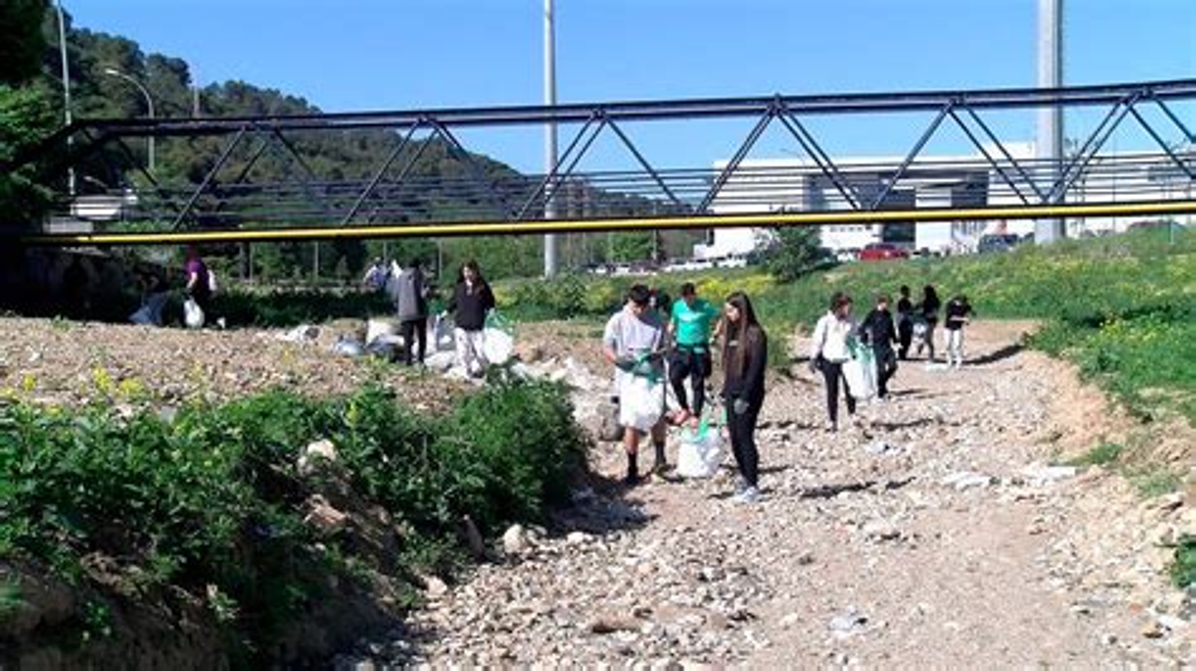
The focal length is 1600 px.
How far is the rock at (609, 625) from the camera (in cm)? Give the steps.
Edges: (586, 626), (639, 623)
Physical span ≈ 29.5 cm
Span in the image = sqrt((639 - 586)^2 + (626 - 623)^2) = 53 px
Depth = focal length * physical span / span in the image = 1600 * 29.5 / 53 = 890.6 cm
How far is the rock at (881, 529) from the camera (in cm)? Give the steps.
Edges: (861, 530), (900, 530)
Physical span ≈ 28.9 cm
Span in the image = 900 - 861 = 39 px
Depth = focal length * physical span / span in the image = 1600 * 28.9 / 39 = 1185.6 cm
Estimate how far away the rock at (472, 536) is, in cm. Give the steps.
Edges: (466, 515), (481, 557)
Physical span ≈ 29.9 cm
Span in the image = sqrt((481 - 466)^2 + (557 - 515)^2) = 45 px
Depth = focal length * physical span / span in the image = 1600 * 29.9 / 45 = 1063.1 cm
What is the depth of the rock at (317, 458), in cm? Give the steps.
Edges: (296, 466), (338, 450)
Physical span ≈ 27.6 cm
Span in the image = sqrt((338 - 296)^2 + (466 - 450)^2) = 45 px
Depth = focal length * physical span / span in the image = 1600 * 27.6 / 45 = 981.3 cm
